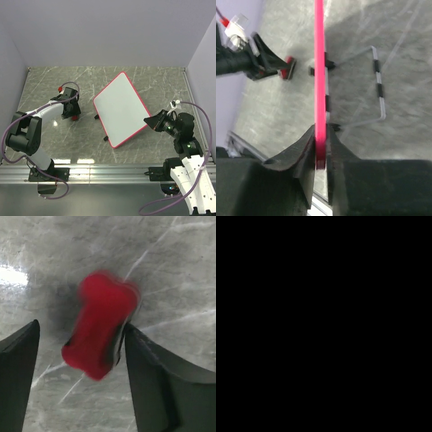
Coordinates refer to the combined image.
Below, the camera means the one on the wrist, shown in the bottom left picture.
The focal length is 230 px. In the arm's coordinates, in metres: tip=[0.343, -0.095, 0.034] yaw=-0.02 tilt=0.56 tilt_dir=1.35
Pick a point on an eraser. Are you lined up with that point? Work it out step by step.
Eraser: at (102, 323)
Where the gripper would land: (82, 328)
Gap right in the picture ≈ 0.013 m
Gap up in the picture ≈ 0.005 m
Picture right, in the arm's axes = (cos(yaw), sin(yaw)) = (cos(-0.02), sin(-0.02)) = (1.000, -0.020)
Picture up, in the arm's axes = (-sin(yaw), cos(yaw)) = (0.020, 1.000)
Move = gap right × picture right + gap up × picture up = 0.013 × (1.000, -0.020) + 0.005 × (0.020, 1.000) = (0.013, 0.005) m
Target = tip + move = (0.343, -0.095) + (0.013, 0.005) = (0.356, -0.090) m
Length of the move = √(0.013² + 0.005²) = 0.014 m
Lined up (within 0.02 m)? 0.014 < 0.02, so yes
